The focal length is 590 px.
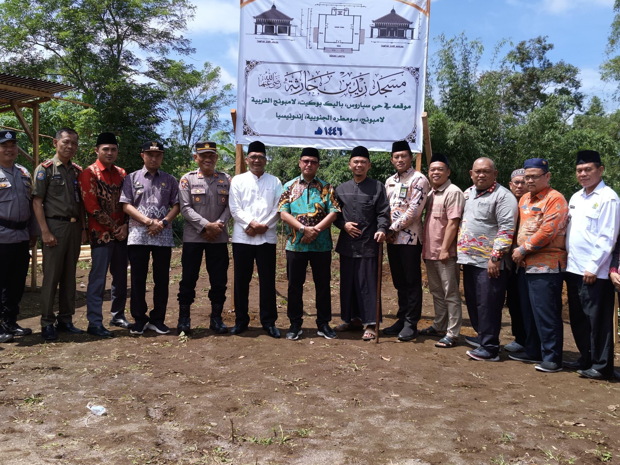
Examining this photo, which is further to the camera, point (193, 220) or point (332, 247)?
point (332, 247)

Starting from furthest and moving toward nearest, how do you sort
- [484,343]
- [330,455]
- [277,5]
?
[277,5]
[484,343]
[330,455]

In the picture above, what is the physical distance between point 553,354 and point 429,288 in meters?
1.40

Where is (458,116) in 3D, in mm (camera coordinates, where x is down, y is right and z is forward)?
(-3169, 4037, 16094)

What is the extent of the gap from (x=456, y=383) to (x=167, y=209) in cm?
316

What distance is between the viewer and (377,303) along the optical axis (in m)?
5.86

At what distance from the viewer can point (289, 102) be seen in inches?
261

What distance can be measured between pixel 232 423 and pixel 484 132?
1415 centimetres

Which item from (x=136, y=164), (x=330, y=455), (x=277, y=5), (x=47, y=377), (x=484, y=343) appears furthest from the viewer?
(x=136, y=164)

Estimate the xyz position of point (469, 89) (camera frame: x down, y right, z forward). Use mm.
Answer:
(-3914, 4347, 16097)

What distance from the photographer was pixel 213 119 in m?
35.0

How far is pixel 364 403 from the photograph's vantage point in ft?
13.4

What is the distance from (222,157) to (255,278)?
52.6 ft

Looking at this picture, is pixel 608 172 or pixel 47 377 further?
pixel 608 172

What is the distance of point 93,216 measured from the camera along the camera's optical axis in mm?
5650

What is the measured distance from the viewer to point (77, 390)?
419 centimetres

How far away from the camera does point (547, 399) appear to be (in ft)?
14.3

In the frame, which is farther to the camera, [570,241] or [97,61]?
[97,61]

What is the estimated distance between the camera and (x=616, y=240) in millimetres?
4875

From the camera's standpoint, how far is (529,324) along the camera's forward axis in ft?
17.8

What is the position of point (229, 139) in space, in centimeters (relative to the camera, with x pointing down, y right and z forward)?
(-518, -449, 3265)

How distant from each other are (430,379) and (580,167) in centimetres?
217

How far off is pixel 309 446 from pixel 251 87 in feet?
14.3
